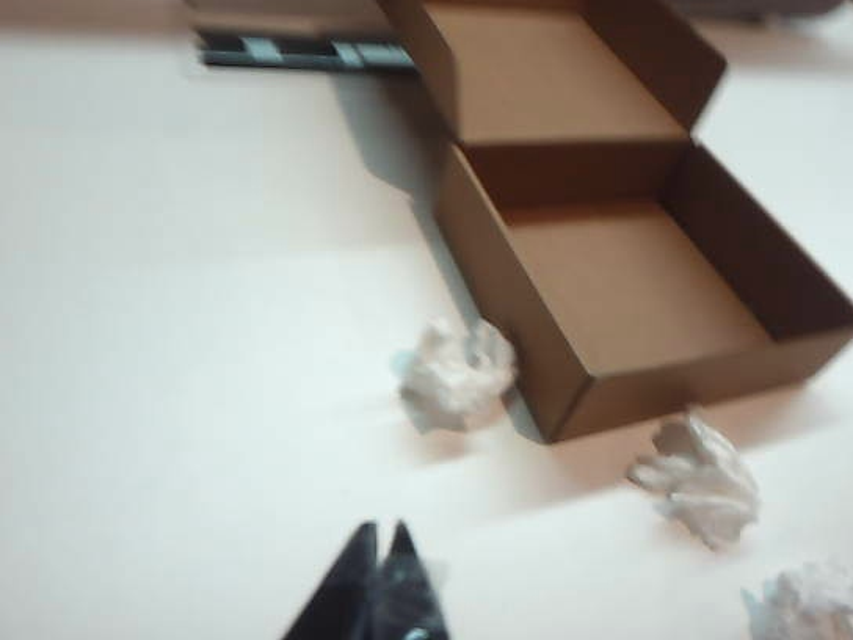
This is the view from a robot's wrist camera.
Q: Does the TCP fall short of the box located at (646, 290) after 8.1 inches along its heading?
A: yes
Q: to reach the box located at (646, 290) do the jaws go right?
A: yes
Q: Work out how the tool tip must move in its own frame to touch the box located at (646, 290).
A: 5.4 inches right, 6.7 inches down and 13.9 inches forward
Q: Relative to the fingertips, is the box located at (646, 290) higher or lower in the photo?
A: higher
